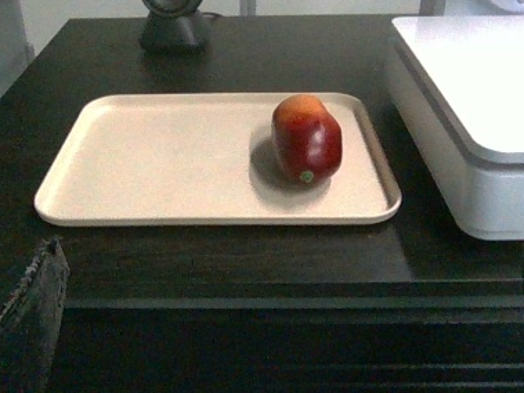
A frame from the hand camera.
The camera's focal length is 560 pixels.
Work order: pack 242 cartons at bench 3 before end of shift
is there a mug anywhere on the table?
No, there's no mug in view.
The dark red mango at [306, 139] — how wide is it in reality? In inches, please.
2.3
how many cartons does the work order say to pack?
242 cartons
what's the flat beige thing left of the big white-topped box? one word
Tray
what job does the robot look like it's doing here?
It looks like a pick-and-place task with a piece of fruit.
